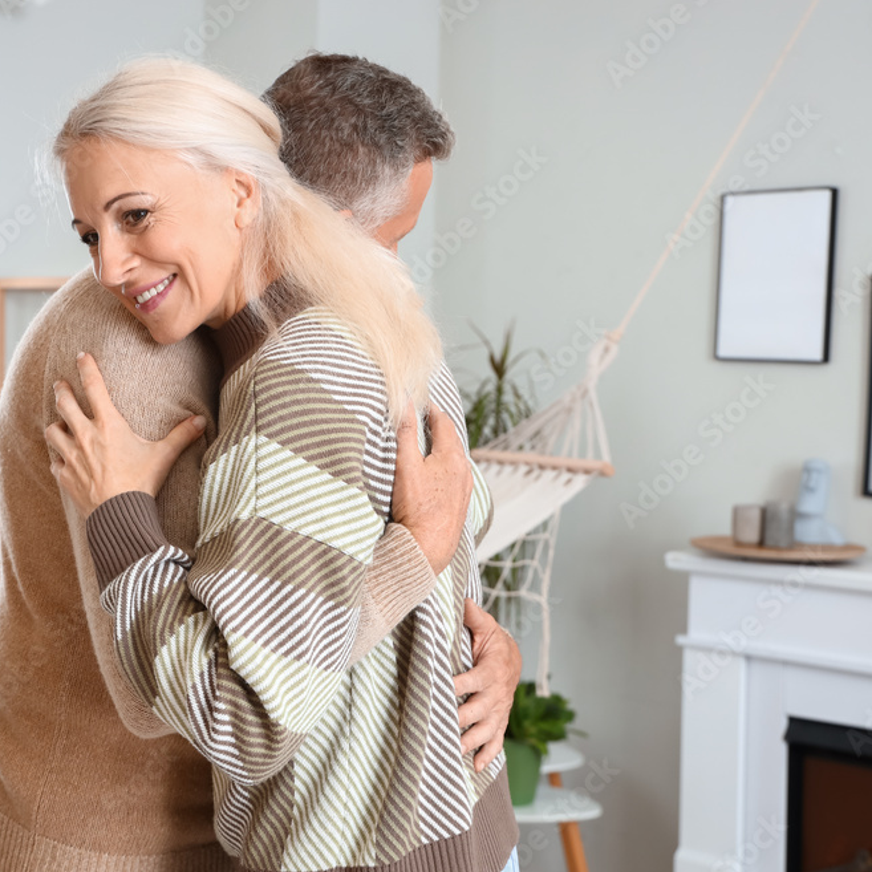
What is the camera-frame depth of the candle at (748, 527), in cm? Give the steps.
Edges: (748, 503), (748, 546)
True size parallel to the image plane ≈ 9.4 cm
Size in pixels = 546 − 503 = 43 px
Focal length ≈ 1180 px
Depth = focal length × true size ÷ size in pixels = 1180 × 9.4 ÷ 43 = 258.0 cm
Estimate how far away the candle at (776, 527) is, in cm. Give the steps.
Edges: (778, 500), (778, 548)
True size parallel to the image plane ≈ 10.5 cm
Size in pixels = 548 − 500 = 48 px
Depth = focal length × true size ÷ size in pixels = 1180 × 10.5 ÷ 48 = 258.1 cm
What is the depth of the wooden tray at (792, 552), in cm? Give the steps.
Edges: (691, 543), (864, 554)
True size parallel to the image plane ≈ 37.4 cm
Size in pixels = √((864 − 691)² + (554 − 543)²) = 173 px
Depth = focal length × true size ÷ size in pixels = 1180 × 37.4 ÷ 173 = 255.1 cm
